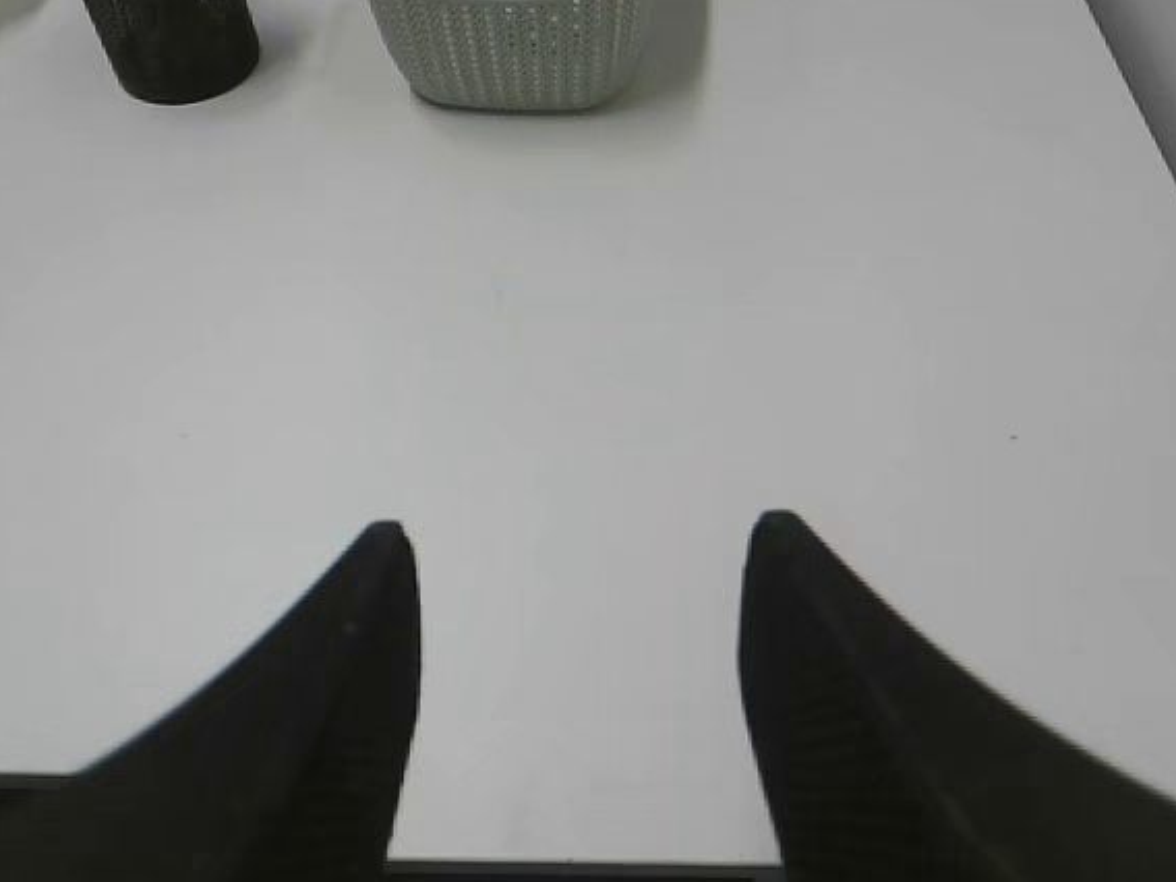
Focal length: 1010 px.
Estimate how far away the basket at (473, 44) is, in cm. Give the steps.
Real span ≈ 13.3 cm
Edge pixels: (375, 18), (649, 18)
Apparent span = 649 - 375 = 274 px
Depth = focal length * real span / apparent span = 1010 * 13.3 / 274 = 49.0 cm
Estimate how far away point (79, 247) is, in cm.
47.6
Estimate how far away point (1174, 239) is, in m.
0.460
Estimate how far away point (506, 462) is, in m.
0.396
